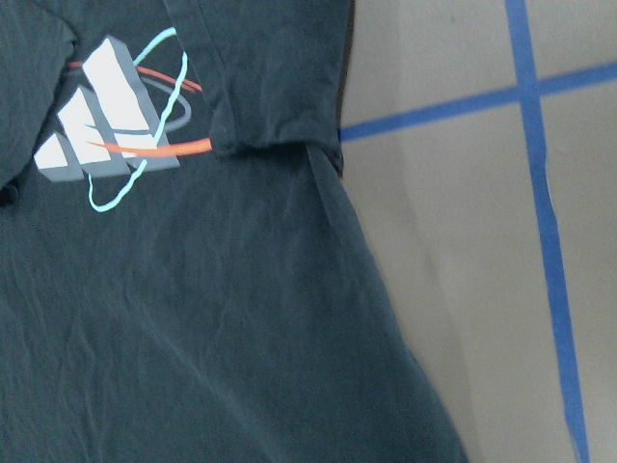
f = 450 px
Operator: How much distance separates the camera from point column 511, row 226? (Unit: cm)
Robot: 25.7 centimeters.
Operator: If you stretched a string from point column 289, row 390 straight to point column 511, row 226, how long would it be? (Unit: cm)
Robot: 18.3 centimeters.
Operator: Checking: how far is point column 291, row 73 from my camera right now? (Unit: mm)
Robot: 272 millimeters.
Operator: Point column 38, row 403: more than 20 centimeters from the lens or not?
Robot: Yes.
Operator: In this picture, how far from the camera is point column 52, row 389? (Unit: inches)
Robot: 16.4 inches.
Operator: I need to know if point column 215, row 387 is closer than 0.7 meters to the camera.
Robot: Yes.
